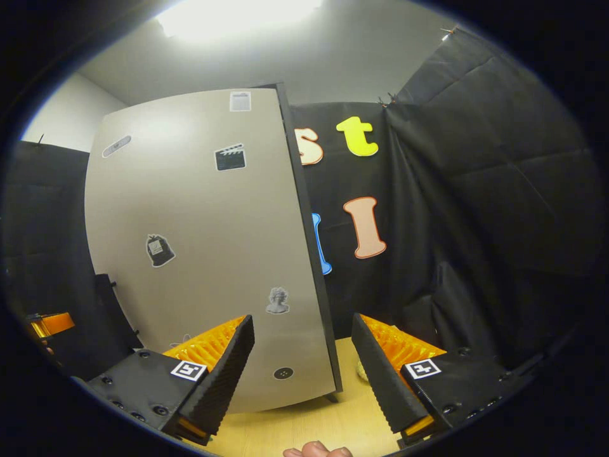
**Question:** Estimate the camera's range to the surface at x=432, y=113. I need it in centimetres. A rough figure will do. Format: JSON
**Answer:** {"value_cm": 59}

**Question:** Estimate the camera's range to the surface at x=321, y=110. I need it in centimetres. A rough figure will do. Format: JSON
**Answer:** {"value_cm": 94}

**Question:** Estimate the camera's range to the surface at x=380, y=214. I need it in centimetres. A rough figure will do. Format: JSON
**Answer:** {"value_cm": 95}

**Question:** Estimate the camera's range to the surface at x=419, y=274. I need it in centimetres. A rough figure will do. Format: JSON
**Answer:** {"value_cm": 90}

**Question:** Estimate the camera's range to the surface at x=335, y=278. I need it in centimetres. A rough figure will do. Format: JSON
**Answer:** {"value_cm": 87}

**Question:** Estimate the camera's range to the surface at x=377, y=92. I need it in centimetres. A rough figure will do. Format: JSON
**Answer:** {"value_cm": 100}

**Question:** What is the distance between the camera and the surface at x=405, y=152 (centimetres)? A rough figure will do. Format: JSON
**Answer:** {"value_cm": 96}

**Question:** how far away is the surface at x=432, y=113 from the surface at x=335, y=278
I need it in centimetres. A rough figure will do. Format: JSON
**Answer:** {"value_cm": 95}

